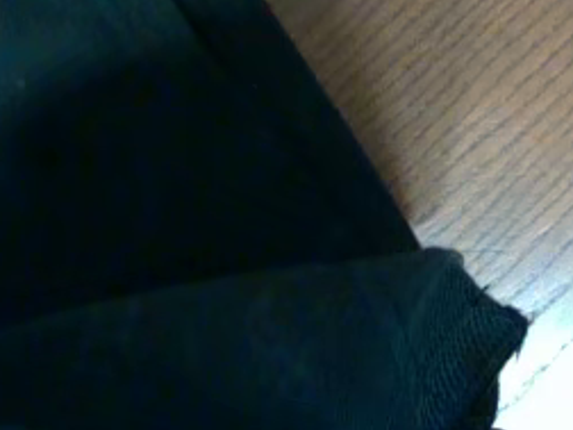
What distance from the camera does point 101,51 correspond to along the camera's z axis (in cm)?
23.4

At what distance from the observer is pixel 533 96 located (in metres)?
0.21

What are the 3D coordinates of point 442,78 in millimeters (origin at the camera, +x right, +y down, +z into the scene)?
(46, -41, 216)

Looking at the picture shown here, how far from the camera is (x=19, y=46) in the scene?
0.24 meters

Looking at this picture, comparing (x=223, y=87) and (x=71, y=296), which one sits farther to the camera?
(x=71, y=296)

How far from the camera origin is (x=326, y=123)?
0.23 meters

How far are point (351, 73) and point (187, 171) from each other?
58 mm

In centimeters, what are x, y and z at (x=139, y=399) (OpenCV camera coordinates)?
(-4.2, 5.5, 23.5)

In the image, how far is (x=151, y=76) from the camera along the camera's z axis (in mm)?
233

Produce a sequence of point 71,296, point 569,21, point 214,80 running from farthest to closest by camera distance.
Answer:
point 71,296 → point 214,80 → point 569,21

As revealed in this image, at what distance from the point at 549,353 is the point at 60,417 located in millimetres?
152

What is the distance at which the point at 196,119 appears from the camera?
0.765 ft

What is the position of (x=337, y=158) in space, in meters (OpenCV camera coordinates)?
(0.016, -0.017, 0.227)

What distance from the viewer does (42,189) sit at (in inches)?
9.66

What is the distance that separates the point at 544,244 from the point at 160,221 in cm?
11.9

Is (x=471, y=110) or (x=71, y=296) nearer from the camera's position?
(x=471, y=110)

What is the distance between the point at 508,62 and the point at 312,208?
74mm

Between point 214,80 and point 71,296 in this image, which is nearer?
point 214,80

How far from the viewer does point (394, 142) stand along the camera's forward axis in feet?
0.73

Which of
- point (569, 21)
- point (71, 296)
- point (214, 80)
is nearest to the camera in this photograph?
point (569, 21)

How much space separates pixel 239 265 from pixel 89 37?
3.13 inches

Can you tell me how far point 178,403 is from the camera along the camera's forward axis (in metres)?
0.23
